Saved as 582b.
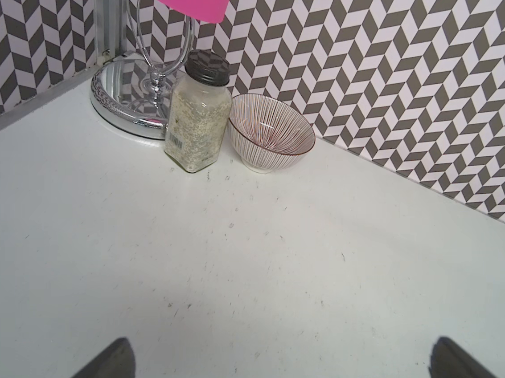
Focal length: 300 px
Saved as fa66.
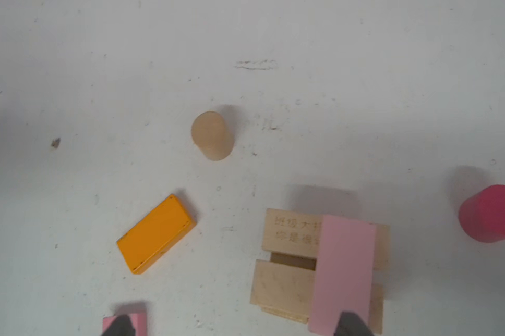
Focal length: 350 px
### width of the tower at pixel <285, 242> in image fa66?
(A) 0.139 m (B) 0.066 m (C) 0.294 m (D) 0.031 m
B

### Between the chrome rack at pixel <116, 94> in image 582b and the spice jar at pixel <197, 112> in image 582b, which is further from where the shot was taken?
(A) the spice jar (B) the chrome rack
B

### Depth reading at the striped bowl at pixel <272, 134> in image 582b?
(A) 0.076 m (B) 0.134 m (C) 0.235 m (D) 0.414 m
D

